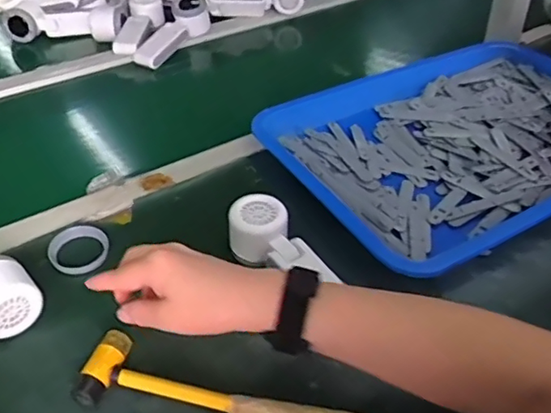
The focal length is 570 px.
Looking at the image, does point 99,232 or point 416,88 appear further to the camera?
point 416,88

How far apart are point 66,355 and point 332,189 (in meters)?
0.320

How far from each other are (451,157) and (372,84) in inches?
7.10

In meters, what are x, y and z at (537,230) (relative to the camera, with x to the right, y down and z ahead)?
(0.271, 0.025, 0.598)

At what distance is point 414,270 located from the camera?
0.539 m

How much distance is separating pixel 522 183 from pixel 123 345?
472mm

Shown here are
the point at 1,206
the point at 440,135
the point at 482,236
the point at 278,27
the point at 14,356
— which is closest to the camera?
the point at 14,356

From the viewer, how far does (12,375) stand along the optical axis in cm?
49.7

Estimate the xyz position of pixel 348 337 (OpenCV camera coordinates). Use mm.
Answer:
(50, 91, 400)

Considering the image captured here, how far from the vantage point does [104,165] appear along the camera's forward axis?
1026 millimetres

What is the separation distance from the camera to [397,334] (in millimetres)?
392

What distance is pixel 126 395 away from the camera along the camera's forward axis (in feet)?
1.547

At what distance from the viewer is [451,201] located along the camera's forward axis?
0.650 meters

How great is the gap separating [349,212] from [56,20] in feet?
2.217

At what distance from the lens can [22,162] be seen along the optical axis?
3.109 feet

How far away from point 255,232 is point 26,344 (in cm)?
23.3

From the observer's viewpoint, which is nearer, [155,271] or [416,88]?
[155,271]

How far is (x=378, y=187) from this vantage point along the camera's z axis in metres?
0.654

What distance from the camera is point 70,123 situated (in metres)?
0.964

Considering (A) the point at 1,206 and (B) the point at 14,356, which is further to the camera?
(A) the point at 1,206

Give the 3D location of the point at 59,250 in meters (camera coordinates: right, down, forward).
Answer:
(-0.224, 0.046, 0.593)

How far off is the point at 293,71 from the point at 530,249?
700mm

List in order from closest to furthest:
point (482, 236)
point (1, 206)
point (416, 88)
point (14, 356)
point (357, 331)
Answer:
point (357, 331)
point (14, 356)
point (482, 236)
point (416, 88)
point (1, 206)
